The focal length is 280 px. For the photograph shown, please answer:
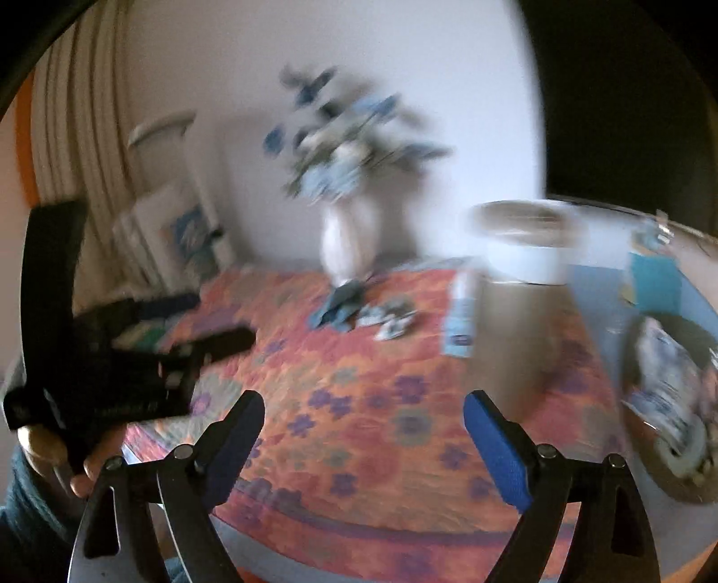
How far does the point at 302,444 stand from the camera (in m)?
0.264

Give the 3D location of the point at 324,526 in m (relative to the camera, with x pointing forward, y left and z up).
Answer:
(0.188, 0.033, -0.179)

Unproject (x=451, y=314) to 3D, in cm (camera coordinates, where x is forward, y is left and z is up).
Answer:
(30.3, -10.2, 0.5)

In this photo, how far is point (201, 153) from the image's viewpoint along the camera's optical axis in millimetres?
530

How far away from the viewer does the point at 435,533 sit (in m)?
0.168

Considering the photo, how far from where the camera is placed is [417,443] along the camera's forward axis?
245mm

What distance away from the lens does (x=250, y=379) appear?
35.5cm

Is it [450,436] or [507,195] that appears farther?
[507,195]

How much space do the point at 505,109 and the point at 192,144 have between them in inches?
28.68

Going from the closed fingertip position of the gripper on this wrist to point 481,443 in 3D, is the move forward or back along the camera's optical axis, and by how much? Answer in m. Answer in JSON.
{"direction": "back", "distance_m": 0.040}

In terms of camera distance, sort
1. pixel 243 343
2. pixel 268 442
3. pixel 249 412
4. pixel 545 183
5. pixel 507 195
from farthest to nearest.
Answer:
pixel 507 195, pixel 545 183, pixel 268 442, pixel 243 343, pixel 249 412

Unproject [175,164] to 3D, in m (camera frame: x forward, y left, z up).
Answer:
(0.539, 0.507, 0.419)

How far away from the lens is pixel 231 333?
14.7cm

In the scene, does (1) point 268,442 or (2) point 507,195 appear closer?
(1) point 268,442

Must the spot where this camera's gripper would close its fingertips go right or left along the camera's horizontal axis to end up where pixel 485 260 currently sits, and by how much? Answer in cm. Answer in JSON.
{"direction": "right", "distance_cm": 7.2}

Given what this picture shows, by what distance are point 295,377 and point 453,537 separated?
0.861 ft

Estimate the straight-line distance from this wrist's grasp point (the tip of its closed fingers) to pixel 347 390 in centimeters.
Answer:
19.3

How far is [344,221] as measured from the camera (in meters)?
0.451

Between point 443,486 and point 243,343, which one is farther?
point 443,486

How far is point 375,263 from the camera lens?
0.569 m

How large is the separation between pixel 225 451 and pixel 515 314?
6.44 inches

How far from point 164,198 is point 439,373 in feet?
2.381

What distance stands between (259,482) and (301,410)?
10.0 centimetres

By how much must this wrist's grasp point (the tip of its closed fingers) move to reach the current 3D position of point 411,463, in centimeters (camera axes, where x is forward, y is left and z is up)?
(9.9, -4.4, -9.7)

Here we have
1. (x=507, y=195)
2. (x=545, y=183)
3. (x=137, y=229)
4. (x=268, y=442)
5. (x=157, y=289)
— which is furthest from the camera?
(x=157, y=289)

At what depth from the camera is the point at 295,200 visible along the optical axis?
22.51 inches

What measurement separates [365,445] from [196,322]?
1.480 feet
